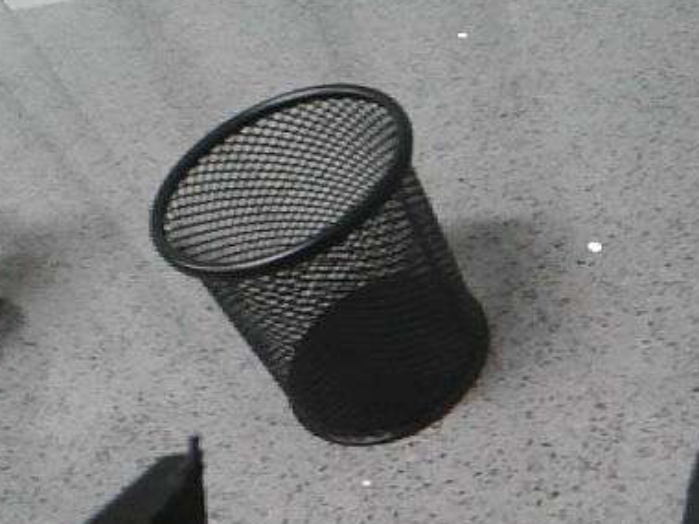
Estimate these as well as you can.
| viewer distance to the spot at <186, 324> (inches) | 16.3 |
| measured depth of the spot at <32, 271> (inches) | 19.5 |
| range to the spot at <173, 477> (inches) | 4.1 |
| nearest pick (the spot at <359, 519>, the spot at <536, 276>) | spot at <359, 519> |
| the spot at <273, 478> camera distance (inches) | 13.0 |
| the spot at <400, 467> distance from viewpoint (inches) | 12.3 |
